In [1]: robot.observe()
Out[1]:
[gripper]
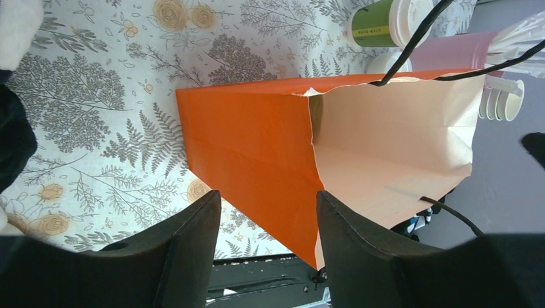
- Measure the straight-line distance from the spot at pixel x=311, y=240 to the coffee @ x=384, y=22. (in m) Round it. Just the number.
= 0.39
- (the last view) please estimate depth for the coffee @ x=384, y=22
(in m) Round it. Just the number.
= 0.42
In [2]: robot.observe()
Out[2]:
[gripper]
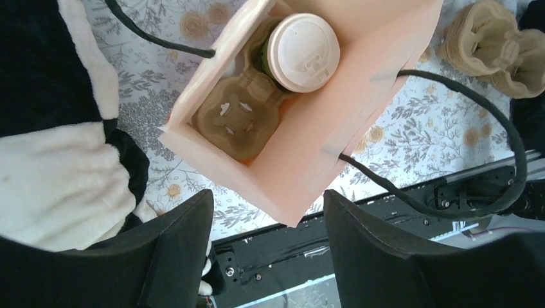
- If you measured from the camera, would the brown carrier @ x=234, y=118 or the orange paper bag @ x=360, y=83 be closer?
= orange paper bag
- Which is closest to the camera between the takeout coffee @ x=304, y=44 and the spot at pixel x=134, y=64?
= takeout coffee @ x=304, y=44
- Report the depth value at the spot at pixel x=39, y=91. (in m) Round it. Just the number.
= 0.26
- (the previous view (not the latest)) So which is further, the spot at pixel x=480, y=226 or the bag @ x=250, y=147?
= spot at pixel x=480, y=226
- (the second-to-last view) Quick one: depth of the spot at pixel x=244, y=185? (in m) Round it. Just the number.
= 0.24
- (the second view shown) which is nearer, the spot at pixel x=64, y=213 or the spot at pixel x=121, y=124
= spot at pixel x=64, y=213
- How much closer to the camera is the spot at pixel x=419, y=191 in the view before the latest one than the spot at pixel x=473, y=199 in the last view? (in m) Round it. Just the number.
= 0.29
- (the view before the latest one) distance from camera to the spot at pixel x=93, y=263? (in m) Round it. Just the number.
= 0.04
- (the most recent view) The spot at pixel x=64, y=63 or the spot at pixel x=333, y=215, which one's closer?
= spot at pixel x=333, y=215
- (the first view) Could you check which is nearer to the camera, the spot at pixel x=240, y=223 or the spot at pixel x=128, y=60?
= spot at pixel x=128, y=60
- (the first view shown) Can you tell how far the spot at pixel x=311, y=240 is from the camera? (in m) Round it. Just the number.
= 0.18
